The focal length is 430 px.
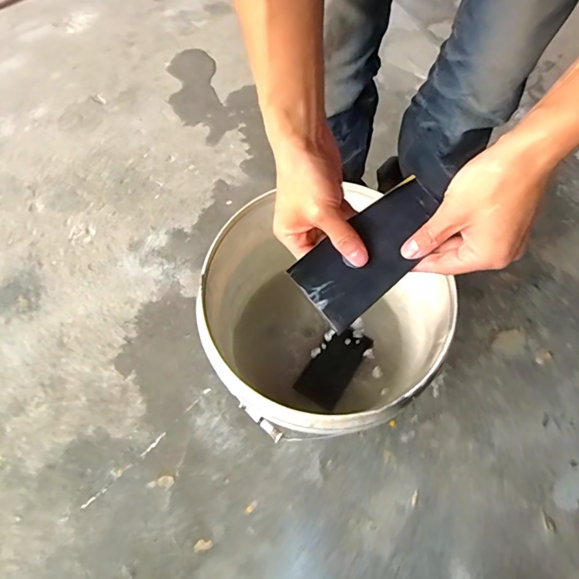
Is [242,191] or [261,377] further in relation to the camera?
[242,191]

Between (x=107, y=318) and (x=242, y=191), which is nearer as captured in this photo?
(x=107, y=318)

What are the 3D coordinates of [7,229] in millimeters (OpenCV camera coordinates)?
(-627, -134, 962)

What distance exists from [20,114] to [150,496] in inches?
38.15

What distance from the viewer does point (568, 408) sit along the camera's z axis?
0.832 meters

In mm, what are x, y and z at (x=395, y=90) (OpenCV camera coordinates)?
(270, -507, 1104)

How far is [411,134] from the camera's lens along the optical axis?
0.751 m

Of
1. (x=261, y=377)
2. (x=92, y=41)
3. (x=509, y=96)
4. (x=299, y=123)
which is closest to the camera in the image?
(x=299, y=123)

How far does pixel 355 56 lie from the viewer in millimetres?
541

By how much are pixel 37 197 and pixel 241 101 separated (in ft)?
1.760

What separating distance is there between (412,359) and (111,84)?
3.432 ft

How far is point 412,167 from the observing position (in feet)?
2.570

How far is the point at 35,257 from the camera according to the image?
3.063ft

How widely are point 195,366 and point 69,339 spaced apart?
0.859ft

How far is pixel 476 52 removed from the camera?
20.73 inches

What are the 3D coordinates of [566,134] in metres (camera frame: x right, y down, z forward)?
(0.175, -0.098, 0.273)

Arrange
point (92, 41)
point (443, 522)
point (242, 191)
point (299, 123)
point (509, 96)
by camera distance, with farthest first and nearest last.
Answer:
point (92, 41) > point (242, 191) > point (443, 522) > point (509, 96) > point (299, 123)

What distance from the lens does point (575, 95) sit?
10.45 inches

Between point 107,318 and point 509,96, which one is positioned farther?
point 107,318

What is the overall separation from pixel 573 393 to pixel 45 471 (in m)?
0.988

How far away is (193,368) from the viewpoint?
844mm

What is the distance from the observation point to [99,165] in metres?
1.035

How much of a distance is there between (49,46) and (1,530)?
1.186 metres
